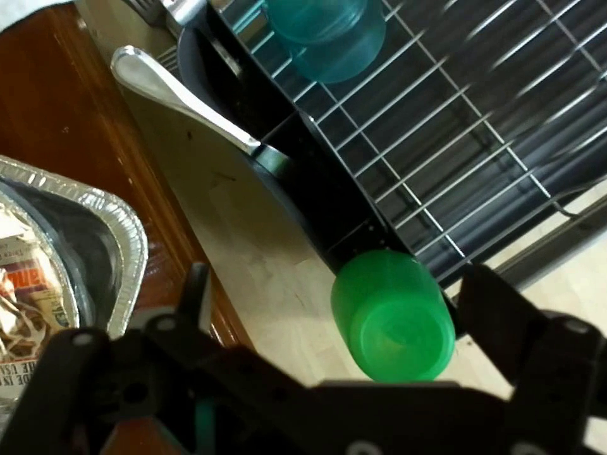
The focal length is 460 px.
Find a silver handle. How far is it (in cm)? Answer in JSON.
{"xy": [181, 97], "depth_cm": 30.8}
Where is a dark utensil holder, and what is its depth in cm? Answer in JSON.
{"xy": [305, 183], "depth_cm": 40.8}
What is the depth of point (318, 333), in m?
0.513
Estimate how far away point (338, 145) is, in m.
0.442
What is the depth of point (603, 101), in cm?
39.0
